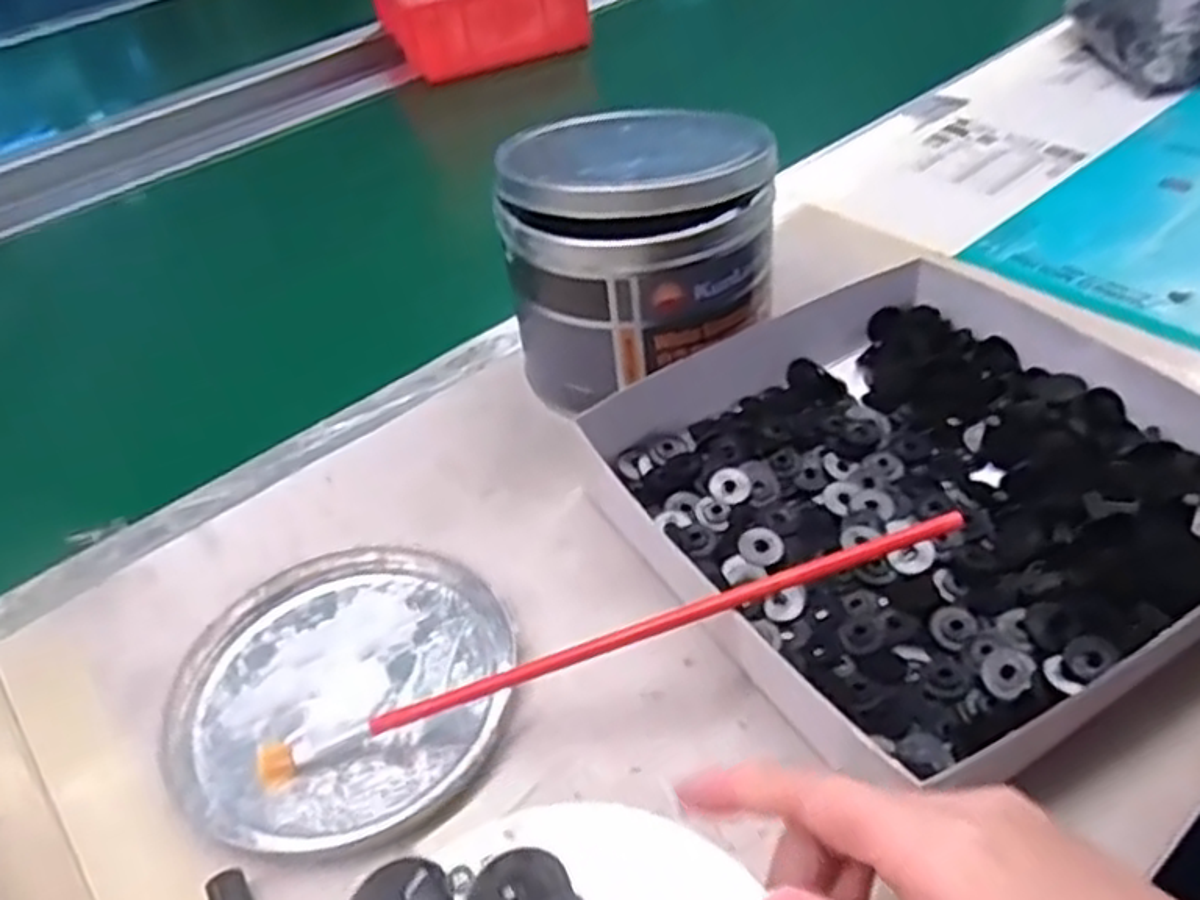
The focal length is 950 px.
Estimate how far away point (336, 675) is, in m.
0.353
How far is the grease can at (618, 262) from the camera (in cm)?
45.2
